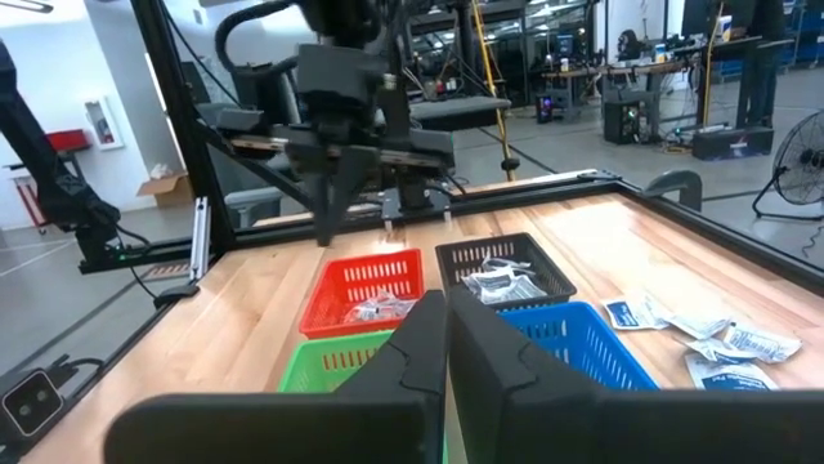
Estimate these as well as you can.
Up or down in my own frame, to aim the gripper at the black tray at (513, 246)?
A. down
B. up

A. down

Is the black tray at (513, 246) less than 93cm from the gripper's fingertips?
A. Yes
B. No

A. Yes

